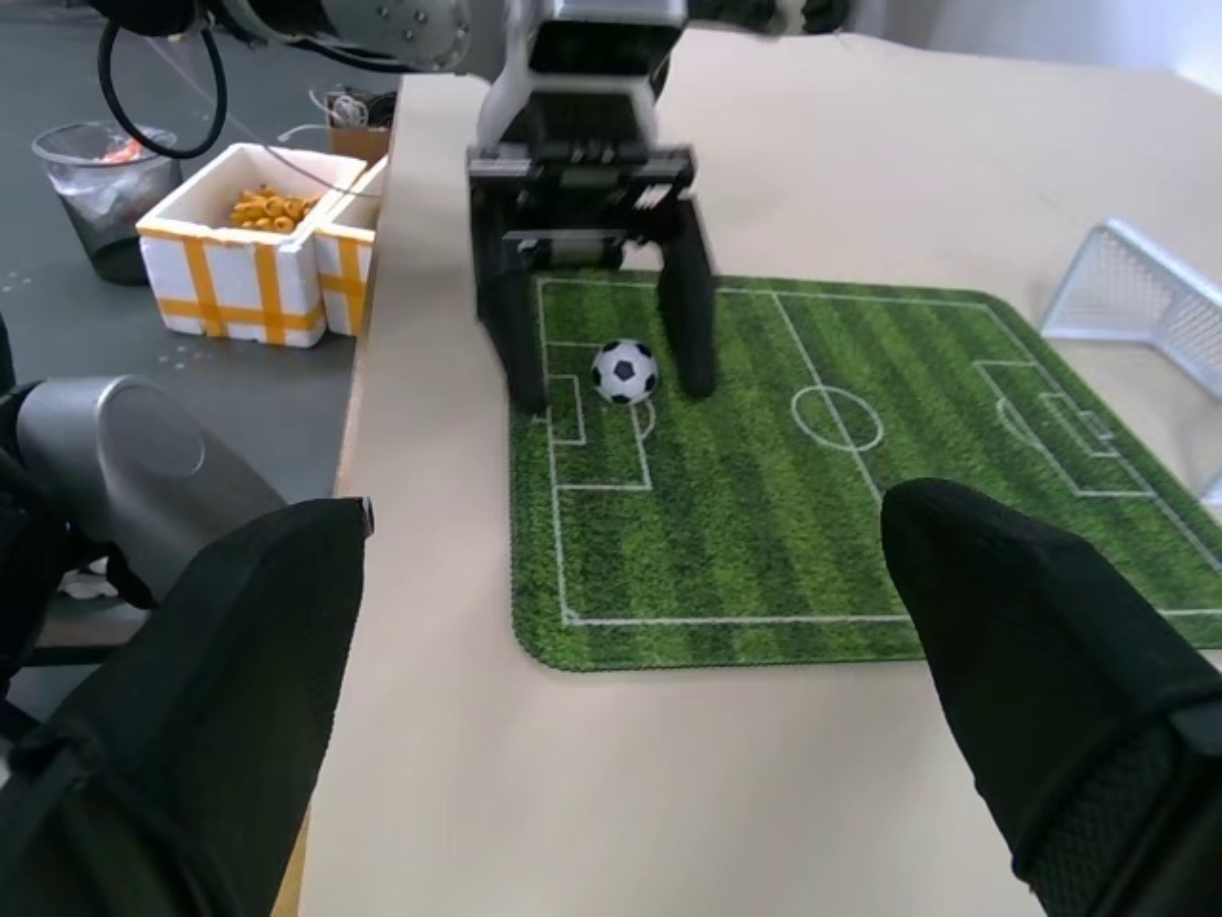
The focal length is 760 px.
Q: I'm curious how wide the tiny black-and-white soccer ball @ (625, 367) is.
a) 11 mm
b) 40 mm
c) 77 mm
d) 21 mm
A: d) 21 mm
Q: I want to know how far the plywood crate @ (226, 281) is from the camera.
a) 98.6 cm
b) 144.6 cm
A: b) 144.6 cm
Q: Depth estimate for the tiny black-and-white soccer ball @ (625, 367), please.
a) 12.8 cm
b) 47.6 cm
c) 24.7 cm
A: c) 24.7 cm
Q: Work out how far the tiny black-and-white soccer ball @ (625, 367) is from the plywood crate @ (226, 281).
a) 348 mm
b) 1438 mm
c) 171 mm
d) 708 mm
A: b) 1438 mm
